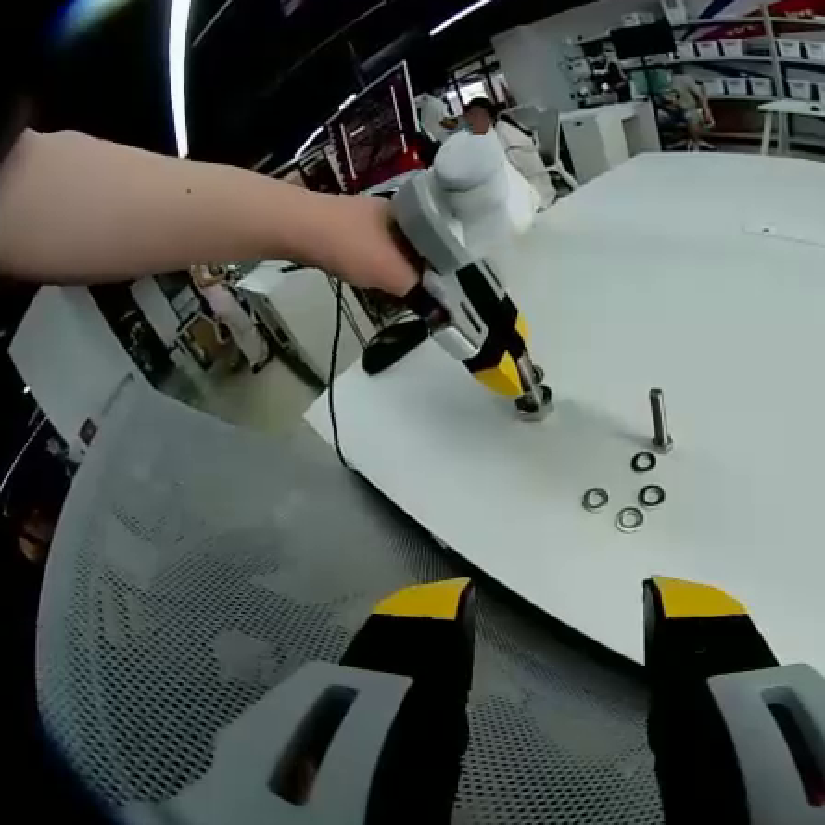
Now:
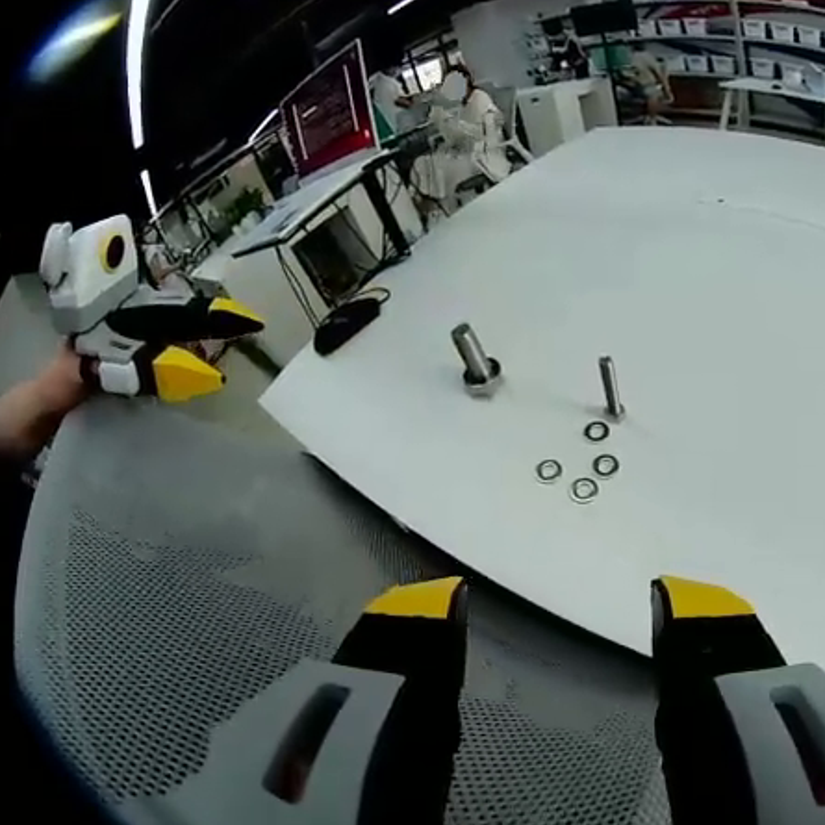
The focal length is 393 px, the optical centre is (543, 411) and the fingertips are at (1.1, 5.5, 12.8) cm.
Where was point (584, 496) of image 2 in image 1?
[629, 526]
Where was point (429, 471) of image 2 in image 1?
[475, 494]
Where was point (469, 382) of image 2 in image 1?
[520, 409]
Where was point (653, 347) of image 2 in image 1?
[698, 375]
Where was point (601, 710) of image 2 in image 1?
[630, 736]
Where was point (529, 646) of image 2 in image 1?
[565, 671]
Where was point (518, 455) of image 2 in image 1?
[564, 483]
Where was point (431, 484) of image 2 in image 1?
[476, 507]
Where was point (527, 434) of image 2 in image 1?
[574, 463]
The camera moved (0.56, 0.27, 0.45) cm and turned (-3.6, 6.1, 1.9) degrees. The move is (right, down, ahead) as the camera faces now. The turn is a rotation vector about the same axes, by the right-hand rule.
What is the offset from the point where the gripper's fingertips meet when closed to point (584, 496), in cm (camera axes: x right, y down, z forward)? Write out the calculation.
In image 1: (629, 526)
Lens distortion: small
With the camera's turn undone = (629, 526) rotated by (3.6, -6.1, -1.9) degrees = (588, 496)
Parallax in x = 588 - 584 = 4 px, too small to triangulate
Estimated depth ≈ 26.7 cm
Right of the camera = (x - centre x) * depth / focal length = (584 - 543) * 26.7 / 393 = 2.8 cm
Down from the camera = (y - centre y) * depth / focal length = (496 - 411) * 26.7 / 393 = 5.8 cm
Offset = (right, down, depth) - fingertips = (2.8, 5.8, 26.7) - (1.1, 5.5, 12.8) = (1.7, 0.3, 13.9) cm
Between the fingers? no
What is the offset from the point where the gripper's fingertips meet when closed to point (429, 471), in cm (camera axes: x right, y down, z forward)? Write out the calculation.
In image 1: (475, 494)
Lens distortion: small
With the camera's turn undone = (475, 494) rotated by (3.6, -6.1, -1.9) degrees = (434, 473)
Parallax in x = 434 - 429 = 5 px, too small to triangulate
Estimated depth ≈ 31.4 cm
Right of the camera ≈ -9.5 cm
Down from the camera ≈ 5.0 cm
Offset = (right, down, depth) - fingertips = (-9.5, 5.0, 31.4) - (1.1, 5.5, 12.8) = (-10.6, -0.5, 18.6) cm
Between the fingers? no
